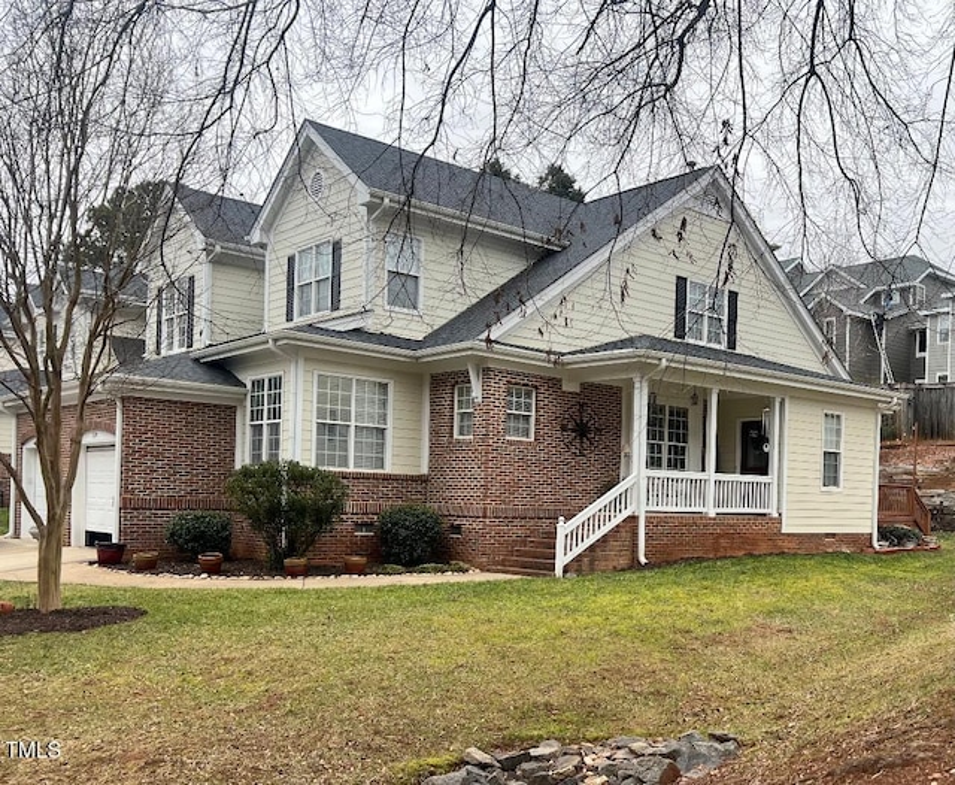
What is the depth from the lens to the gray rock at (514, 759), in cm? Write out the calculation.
Opposite edges: (500, 766), (530, 754)
Physical size parallel to the image plane ≈ 21.2 cm
Apparent size = √((530 − 500)² + (766 − 754)²) = 32 px
Focal length ≈ 980 px
Distance = focal length × physical size / apparent size = 980 × 21.2 / 32 = 649.2 cm
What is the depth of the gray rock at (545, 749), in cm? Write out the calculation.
Opposite edges: (529, 754), (561, 745)
Physical size parallel to the image plane ≈ 22.5 cm
Apparent size = √((561 − 529)² + (754 − 745)²) = 33 px
Distance = focal length × physical size / apparent size = 980 × 22.5 / 33 = 668.2 cm
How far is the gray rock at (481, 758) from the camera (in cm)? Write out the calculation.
Opposite edges: (464, 750), (498, 767)
Physical size parallel to the image plane ≈ 24.9 cm
Apparent size = √((498 − 464)² + (767 − 750)²) = 38 px
Distance = focal length × physical size / apparent size = 980 × 24.9 / 38 = 642.2 cm
